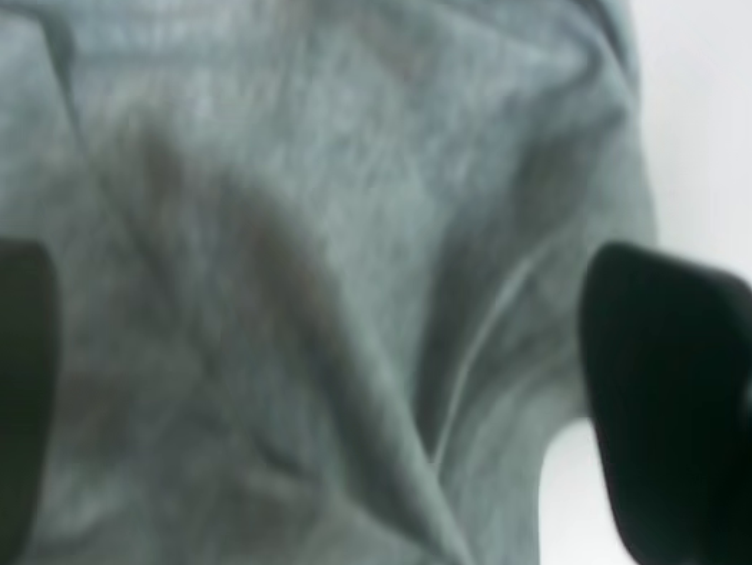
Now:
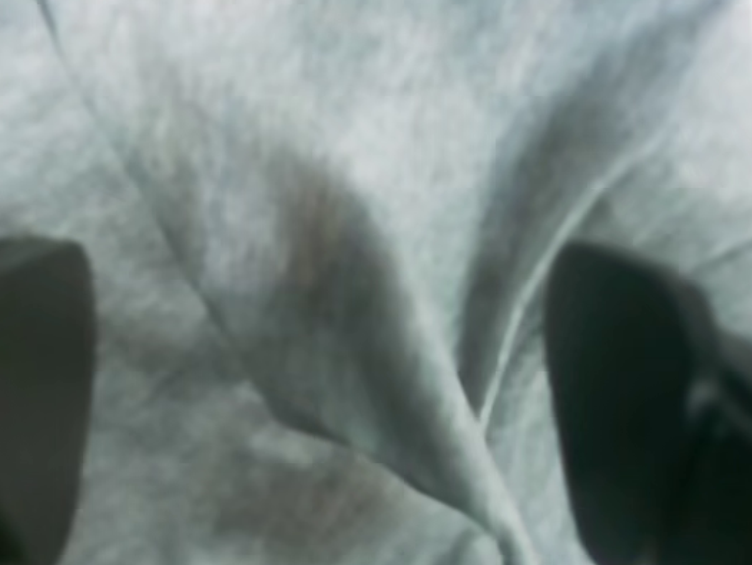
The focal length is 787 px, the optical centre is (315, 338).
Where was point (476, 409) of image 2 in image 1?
[430, 454]
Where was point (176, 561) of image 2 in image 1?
out of view
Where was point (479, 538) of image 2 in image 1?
out of view
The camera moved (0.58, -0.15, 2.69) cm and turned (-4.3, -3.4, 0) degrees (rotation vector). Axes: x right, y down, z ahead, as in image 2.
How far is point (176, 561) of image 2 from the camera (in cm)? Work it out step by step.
In image 1: out of view, so can't triangulate
Depth: about 15.3 cm
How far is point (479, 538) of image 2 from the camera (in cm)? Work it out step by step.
In image 1: out of view, so can't triangulate
Depth: about 15.5 cm
